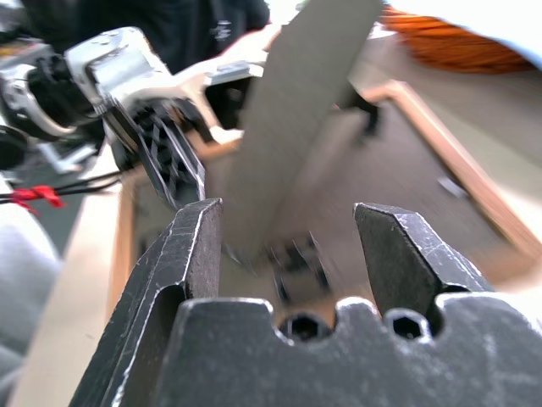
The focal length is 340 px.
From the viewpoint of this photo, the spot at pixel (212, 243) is 0.089 m away.
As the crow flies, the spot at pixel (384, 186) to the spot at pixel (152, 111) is 0.171 m.
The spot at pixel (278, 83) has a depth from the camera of 0.145 m.
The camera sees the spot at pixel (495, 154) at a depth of 0.248 m.
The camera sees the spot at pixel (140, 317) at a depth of 0.062 m.
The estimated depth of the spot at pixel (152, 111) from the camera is 0.231 m.
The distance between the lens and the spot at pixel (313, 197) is 0.241 m.
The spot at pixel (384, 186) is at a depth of 0.237 m.
